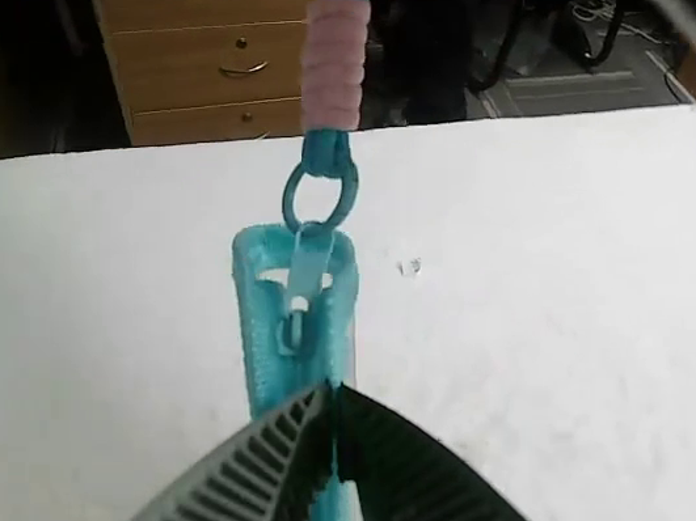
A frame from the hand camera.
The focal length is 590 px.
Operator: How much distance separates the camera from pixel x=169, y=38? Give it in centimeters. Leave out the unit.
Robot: 104.5
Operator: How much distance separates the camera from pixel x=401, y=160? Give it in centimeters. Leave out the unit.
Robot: 51.8
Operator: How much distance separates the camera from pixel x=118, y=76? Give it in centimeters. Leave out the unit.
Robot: 106.9
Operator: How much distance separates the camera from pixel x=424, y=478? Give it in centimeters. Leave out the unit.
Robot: 10.1
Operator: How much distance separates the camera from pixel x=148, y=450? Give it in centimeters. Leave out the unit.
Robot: 34.6
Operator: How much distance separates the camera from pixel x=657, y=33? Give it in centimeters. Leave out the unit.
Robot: 190.2
